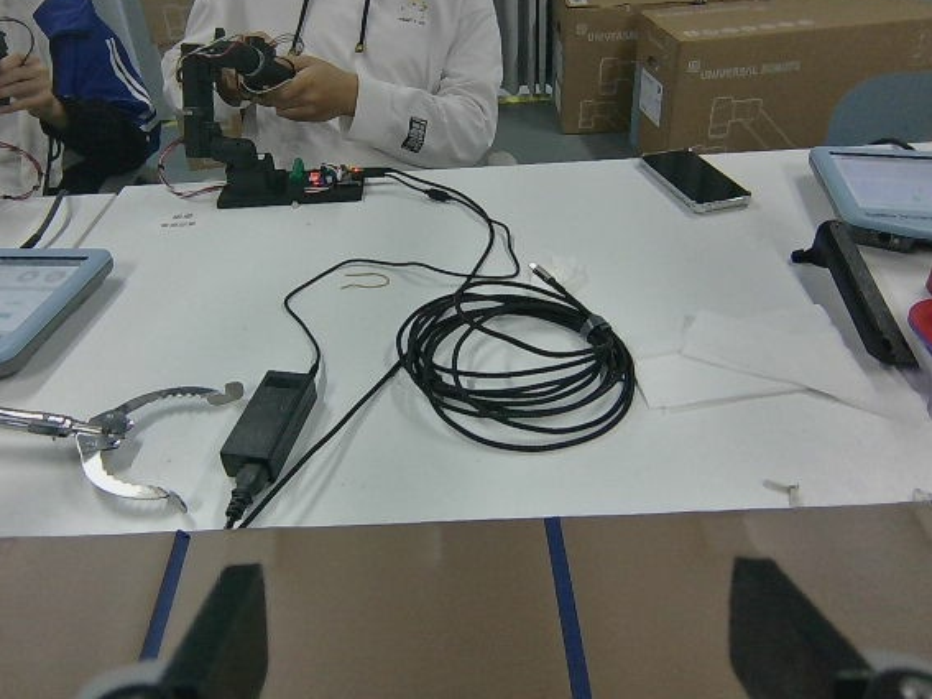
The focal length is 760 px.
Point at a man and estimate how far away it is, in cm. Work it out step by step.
Position in the image: (385, 20)
Edges: (186, 38), (498, 38)
Size in the image = 498 - 186 = 312 px
Actual size ≈ 55.6 cm
Distance = focal length * actual size / size in the image = 760 * 55.6 / 312 = 135.4 cm
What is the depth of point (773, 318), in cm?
76.6
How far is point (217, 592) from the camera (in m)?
0.133
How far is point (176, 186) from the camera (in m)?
1.115
